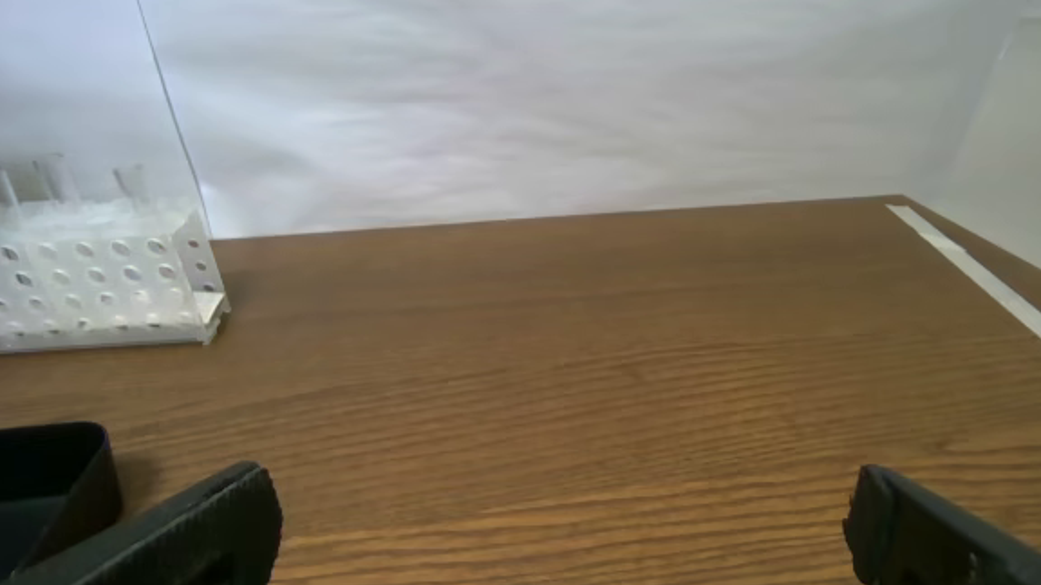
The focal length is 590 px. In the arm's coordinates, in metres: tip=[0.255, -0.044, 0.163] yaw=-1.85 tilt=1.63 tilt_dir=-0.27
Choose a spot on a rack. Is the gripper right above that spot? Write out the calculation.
Rack: pixel (100, 278)
Going straight down, the gripper lands: below the picture
Error right in the picture: about -0.336 m
Error up in the picture: about 0.267 m
Picture right, in the arm's axes = (cos(yaw), sin(yaw)) = (cos(-1.85), sin(-1.85)) = (-0.276, -0.961)
Picture up, in the arm's axes = (-sin(yaw), cos(yaw)) = (0.961, -0.276)
Move = error right * picture right + error up * picture up = -0.336 * (-0.276, -0.961) + 0.267 * (0.961, -0.276) = (0.349, 0.249) m
New position = tip + move = (0.255, -0.044) + (0.349, 0.249) = (0.604, 0.205) m
Length of the move = sqrt(0.349^2 + 0.249^2) = 0.429 m
Lined up (within 0.02 m)? 0.429 >= 0.02, so no
